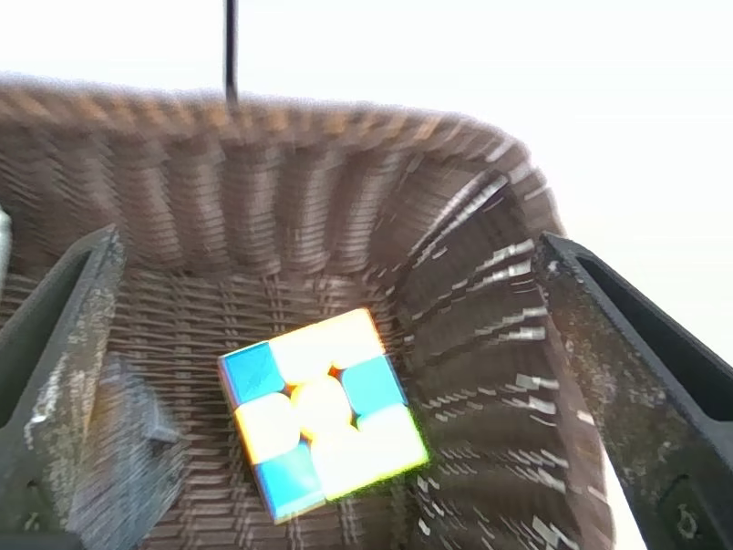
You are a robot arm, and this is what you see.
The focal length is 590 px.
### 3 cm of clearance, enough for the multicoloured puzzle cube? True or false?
False.

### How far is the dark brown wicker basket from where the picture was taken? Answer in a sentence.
I'd estimate 25.3 cm.

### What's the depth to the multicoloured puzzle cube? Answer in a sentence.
The camera is 23.1 cm from the multicoloured puzzle cube.

